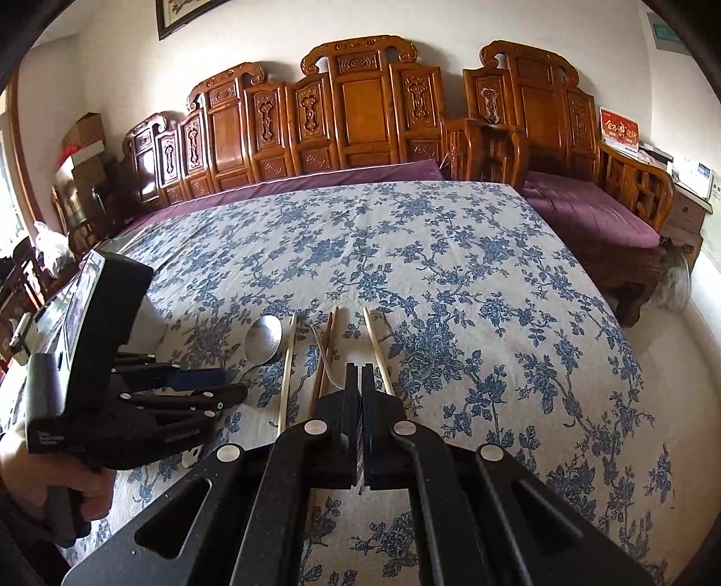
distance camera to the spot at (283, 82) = 95.6 cm.
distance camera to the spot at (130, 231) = 115.8 cm.
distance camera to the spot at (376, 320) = 26.4 cm.
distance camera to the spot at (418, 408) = 19.0 cm.
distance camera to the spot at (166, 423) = 11.4 cm.
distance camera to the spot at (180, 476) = 15.6 cm.
